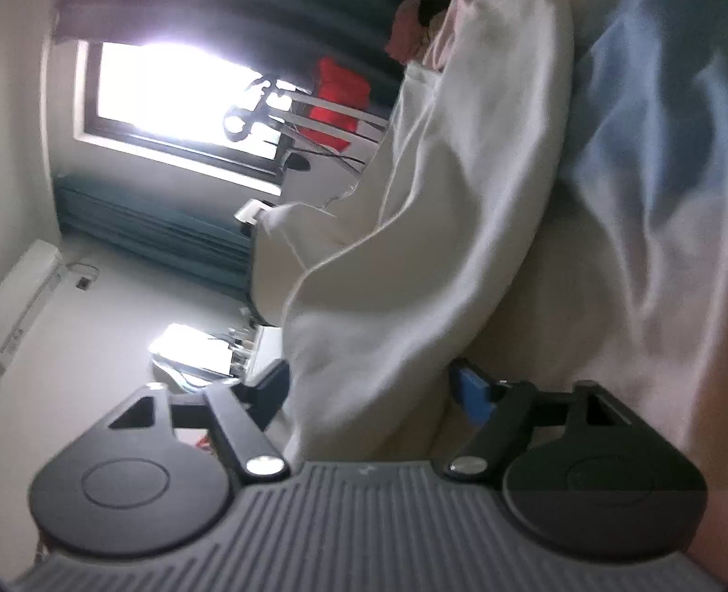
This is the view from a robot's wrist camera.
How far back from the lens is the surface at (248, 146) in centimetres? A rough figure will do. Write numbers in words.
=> one hundred sixty-nine centimetres
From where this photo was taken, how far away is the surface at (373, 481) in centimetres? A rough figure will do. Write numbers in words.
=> six centimetres
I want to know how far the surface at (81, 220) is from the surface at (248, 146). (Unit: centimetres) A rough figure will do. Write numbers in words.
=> one hundred thirty-six centimetres
